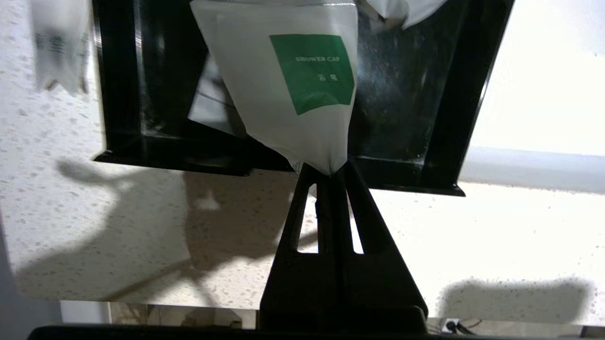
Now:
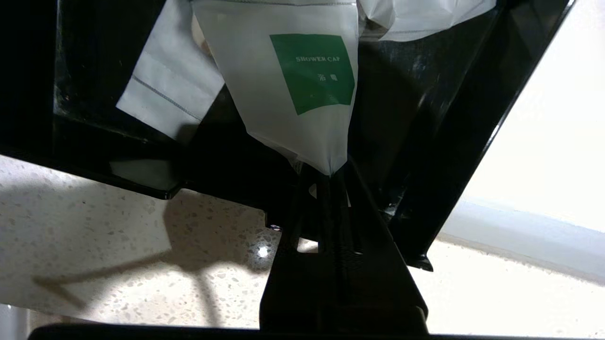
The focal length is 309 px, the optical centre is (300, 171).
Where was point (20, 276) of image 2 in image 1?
[128, 276]
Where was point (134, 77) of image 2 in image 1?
[199, 93]
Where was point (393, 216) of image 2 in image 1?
[424, 165]
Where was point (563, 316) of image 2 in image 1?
[597, 232]
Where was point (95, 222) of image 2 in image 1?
[180, 219]
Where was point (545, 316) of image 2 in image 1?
[580, 235]
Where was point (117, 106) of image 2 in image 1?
[188, 118]
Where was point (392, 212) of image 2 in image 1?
[421, 162]
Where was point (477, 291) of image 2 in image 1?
[511, 222]
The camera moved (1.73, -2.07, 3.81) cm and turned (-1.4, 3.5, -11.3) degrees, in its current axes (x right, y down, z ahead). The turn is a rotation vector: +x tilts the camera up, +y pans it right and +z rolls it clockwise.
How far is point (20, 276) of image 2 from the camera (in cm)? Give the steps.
Match in image 1: (128, 276)
Lens distortion: small
Corrected for the turn = (128, 276) rotated by (1.4, -3.5, 11.3) degrees = (86, 233)
Parallax in x = 86 − 20 = 66 px
Pixels from centre = 86 − 300 = -214 px
Depth = (focal length × move right − pixels from centre × move ahead) / parallax = (309 × 1.73 − (-214) × 3.81) / 66 = (534.57 − (-815.34)) / 66 = 1349.91 / 66 = 20.5 cm
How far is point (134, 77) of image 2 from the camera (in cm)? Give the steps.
Match in image 1: (199, 93)
Lens distortion: small
Corrected for the turn = (199, 93) rotated by (1.4, -3.5, 11.3) degrees = (196, 63)
Parallax in x = 196 − 134 = 62 px
Pixels from centre = 196 − 300 = -104 px
Depth = (focal length × move right − pixels from centre × move ahead) / parallax = (309 × 1.73 − (-104) × 3.81) / 62 = (534.57 − (-396.24)) / 62 = 930.81 / 62 = 15.0 cm
